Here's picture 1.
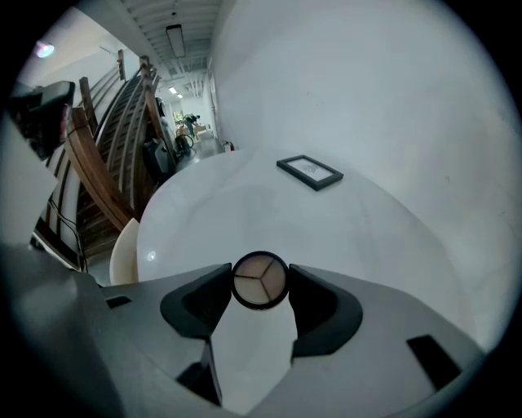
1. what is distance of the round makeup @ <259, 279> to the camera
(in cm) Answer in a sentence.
The distance between the camera and the round makeup @ <259, 279> comes out to 9.3 cm.
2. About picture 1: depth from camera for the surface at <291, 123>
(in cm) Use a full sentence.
The estimated depth of the surface at <291, 123> from the camera is 50.9 cm.
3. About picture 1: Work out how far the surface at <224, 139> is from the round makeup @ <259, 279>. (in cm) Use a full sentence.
The direct distance between the surface at <224, 139> and the round makeup @ <259, 279> works out to 284.0 cm.
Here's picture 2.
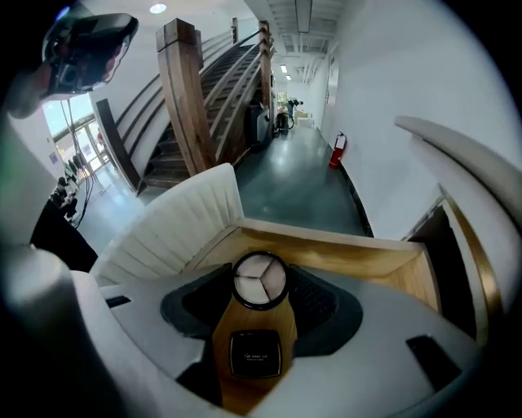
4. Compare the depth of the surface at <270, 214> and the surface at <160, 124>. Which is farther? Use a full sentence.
Seen from the camera, of the surface at <270, 214> and the surface at <160, 124> the further one is the surface at <160, 124>.
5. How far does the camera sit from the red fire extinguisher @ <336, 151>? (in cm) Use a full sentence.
From the lens, the red fire extinguisher @ <336, 151> is about 134.1 cm away.
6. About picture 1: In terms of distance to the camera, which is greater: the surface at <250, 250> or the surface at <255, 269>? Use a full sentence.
For the surface at <250, 250> versus the surface at <255, 269>, the deeper object is the surface at <250, 250>.
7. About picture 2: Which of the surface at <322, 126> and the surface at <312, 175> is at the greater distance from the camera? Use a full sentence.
For the surface at <322, 126> versus the surface at <312, 175>, the deeper object is the surface at <322, 126>.
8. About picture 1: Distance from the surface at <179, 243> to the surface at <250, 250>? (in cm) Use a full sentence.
The real-world distance between the surface at <250, 250> and the surface at <179, 243> is approximately 12.0 cm.
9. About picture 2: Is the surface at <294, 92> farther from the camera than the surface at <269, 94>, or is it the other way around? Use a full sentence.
Between the surface at <269, 94> and the surface at <294, 92>, the one that lies farther from the camera is the surface at <294, 92>.
